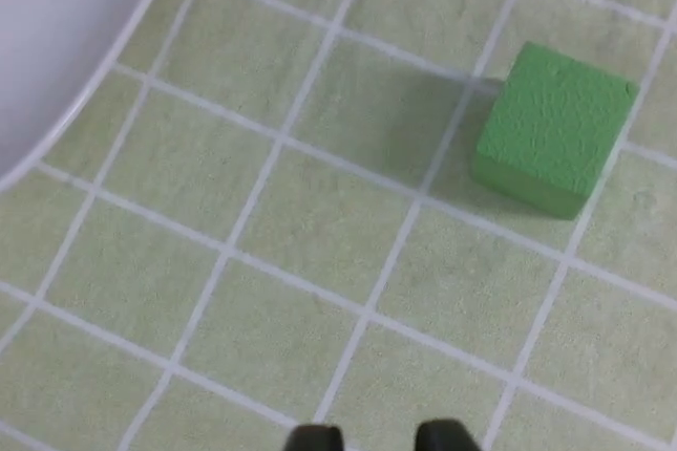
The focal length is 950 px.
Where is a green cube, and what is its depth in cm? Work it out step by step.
Location: (555, 129)
Edge pixels: (519, 201), (582, 63)
Span in pixels = sqrt((582 - 519)^2 + (201 - 63)^2) = 152 px
Real span ≈ 4.5 cm
Distance from the camera = focal length * real span / span in pixels = 950 * 4.5 / 152 = 28.1 cm
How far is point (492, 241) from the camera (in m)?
0.299
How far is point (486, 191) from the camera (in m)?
0.302
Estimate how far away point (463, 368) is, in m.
0.293
